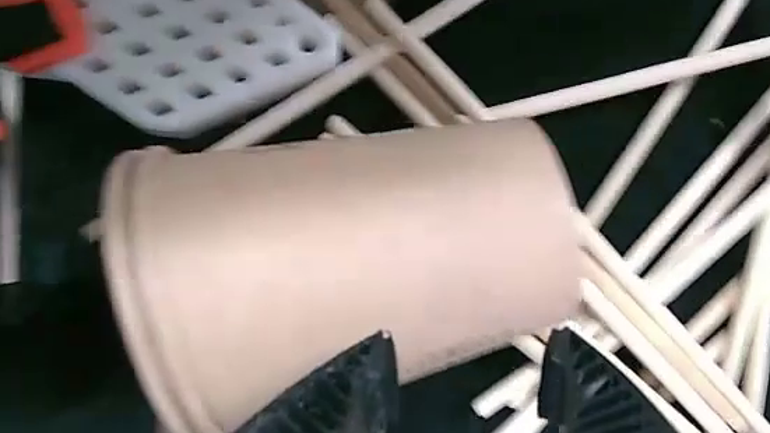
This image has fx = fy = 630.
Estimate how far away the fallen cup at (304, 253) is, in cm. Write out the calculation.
True size ≈ 9.7 cm
Edges: (117, 321), (561, 161)
Apparent size = √((561 - 117)² + (321 - 161)²) = 472 px
Depth = focal length × true size / apparent size = 630 × 9.7 / 472 = 12.9 cm
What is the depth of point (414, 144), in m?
0.143
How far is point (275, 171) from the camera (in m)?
0.134
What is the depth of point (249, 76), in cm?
16.6
